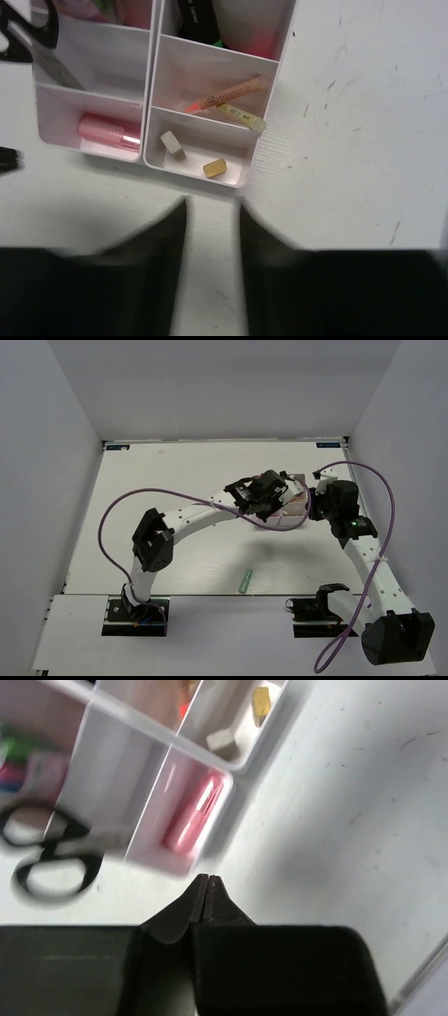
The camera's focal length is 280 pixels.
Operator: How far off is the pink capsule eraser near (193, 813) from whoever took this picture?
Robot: Roughly 27.1 cm
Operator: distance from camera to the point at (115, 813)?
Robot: Roughly 26.8 cm
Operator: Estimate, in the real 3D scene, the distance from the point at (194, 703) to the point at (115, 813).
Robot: Roughly 13.5 cm
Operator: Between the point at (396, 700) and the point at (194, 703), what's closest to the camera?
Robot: The point at (194, 703)
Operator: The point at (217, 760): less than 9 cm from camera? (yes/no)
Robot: No
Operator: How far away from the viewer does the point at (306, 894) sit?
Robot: Roughly 28.4 cm
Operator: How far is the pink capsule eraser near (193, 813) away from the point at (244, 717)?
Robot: Roughly 10.4 cm
